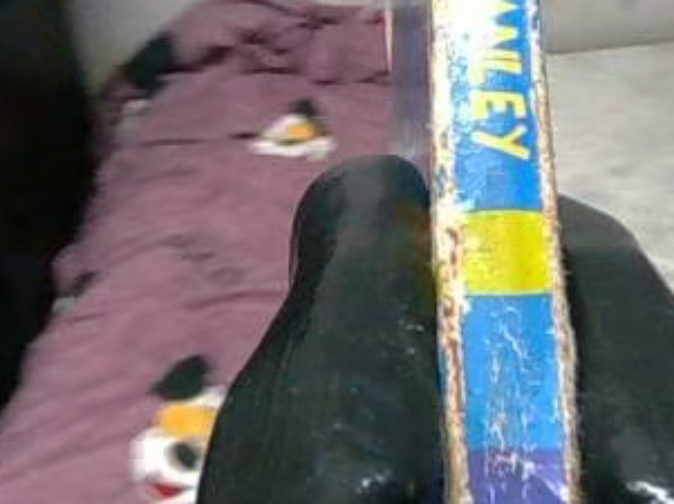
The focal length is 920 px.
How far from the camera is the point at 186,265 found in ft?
2.74

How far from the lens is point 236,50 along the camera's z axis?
1.16m

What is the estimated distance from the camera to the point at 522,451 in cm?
6.2

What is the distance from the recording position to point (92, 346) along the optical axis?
2.507 feet

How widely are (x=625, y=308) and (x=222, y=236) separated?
801 mm

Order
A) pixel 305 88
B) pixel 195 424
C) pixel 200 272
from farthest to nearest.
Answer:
pixel 305 88
pixel 200 272
pixel 195 424

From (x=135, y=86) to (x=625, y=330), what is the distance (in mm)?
1175

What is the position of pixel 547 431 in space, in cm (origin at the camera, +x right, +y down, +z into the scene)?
(1.4, 1.2, 6.3)

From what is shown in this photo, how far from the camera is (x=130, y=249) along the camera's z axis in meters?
0.86

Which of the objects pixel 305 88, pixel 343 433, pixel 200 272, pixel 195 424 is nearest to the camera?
pixel 343 433

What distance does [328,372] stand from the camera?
6.4 cm

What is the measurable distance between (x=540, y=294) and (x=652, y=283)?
15mm

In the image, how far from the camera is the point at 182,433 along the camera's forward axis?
65.8 centimetres

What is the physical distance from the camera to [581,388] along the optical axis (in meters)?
0.07

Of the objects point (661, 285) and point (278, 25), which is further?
point (278, 25)

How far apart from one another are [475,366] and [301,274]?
19 millimetres

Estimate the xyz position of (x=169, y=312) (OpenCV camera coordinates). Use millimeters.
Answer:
(-141, 49, 785)

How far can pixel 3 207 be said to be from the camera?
103.9 cm

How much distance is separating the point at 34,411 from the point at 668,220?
568mm

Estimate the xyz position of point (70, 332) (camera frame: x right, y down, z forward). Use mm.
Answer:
(-223, 66, 792)

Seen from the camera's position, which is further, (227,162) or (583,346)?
(227,162)

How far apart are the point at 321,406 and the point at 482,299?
0.045 feet

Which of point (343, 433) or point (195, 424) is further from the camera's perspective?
point (195, 424)
